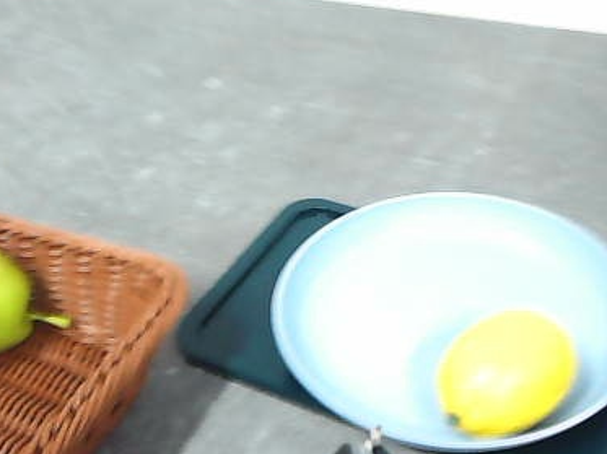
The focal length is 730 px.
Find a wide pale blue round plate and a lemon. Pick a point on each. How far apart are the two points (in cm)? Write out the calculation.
Wide pale blue round plate: at (375, 295), depth ≈ 43.3 cm
Lemon: at (508, 368), depth ≈ 33.3 cm
Difference across the image ≈ 6.9 cm
Depth difference = 43.3 - 33.3 = 10.0 cm
Distance = √(difference across the image² + depth difference²) = √(6.9² + 10.0²) = 12.1 cm
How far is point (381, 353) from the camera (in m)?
0.405
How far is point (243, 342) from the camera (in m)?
0.422
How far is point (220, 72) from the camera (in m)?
0.673
